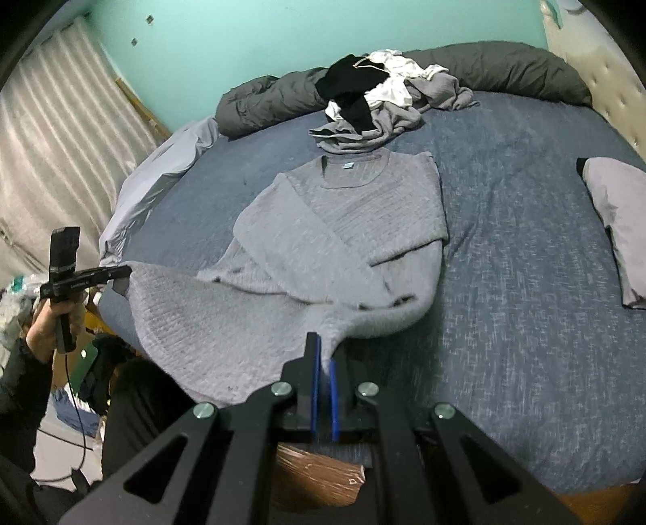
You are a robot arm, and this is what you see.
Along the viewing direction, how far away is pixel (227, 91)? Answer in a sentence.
The camera sees pixel (227, 91) at a depth of 1.20 metres.
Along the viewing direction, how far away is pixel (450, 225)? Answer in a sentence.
The camera sees pixel (450, 225) at a depth of 0.37 metres.
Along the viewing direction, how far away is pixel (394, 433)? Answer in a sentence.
The camera sees pixel (394, 433) at a depth of 0.06 metres.
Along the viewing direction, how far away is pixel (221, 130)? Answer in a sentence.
The camera sees pixel (221, 130) at a depth of 1.03 metres.
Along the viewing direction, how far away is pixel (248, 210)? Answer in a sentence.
The camera sees pixel (248, 210) at a depth of 0.56 metres.
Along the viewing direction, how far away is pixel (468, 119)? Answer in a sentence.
The camera sees pixel (468, 119) at a depth of 0.53 metres.
